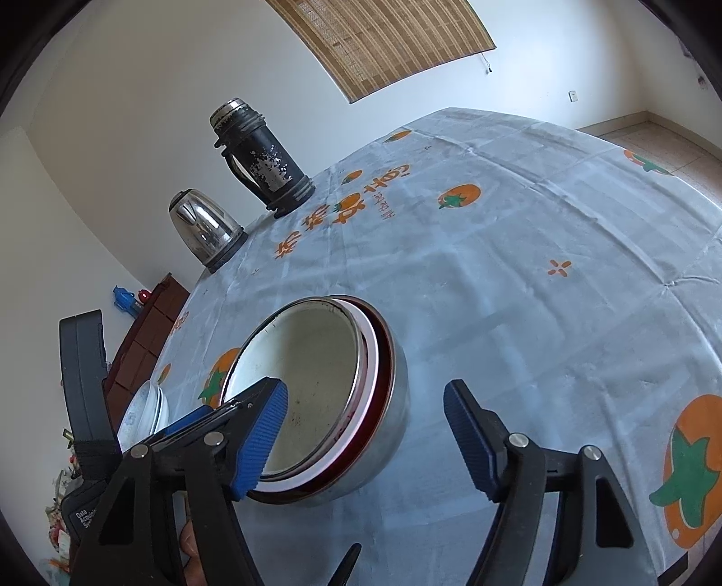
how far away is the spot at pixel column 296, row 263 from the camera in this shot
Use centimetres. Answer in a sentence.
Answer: Seen from the camera, the spot at pixel column 296, row 263 lies at a depth of 40.0 cm.
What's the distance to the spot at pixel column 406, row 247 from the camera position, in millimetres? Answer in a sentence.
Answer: Along the camera's viewing axis, the spot at pixel column 406, row 247 is 278 mm out.
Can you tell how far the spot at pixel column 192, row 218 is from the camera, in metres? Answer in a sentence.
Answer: Along the camera's viewing axis, the spot at pixel column 192, row 218 is 0.616 m out.
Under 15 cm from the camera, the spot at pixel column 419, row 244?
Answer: No
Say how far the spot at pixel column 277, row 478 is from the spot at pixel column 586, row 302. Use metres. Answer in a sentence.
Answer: Going straight from the spot at pixel column 277, row 478 to the spot at pixel column 586, row 302 covers 0.201 m.
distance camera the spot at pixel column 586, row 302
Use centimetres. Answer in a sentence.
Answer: The range from the camera to the spot at pixel column 586, row 302 is 13.8 cm.
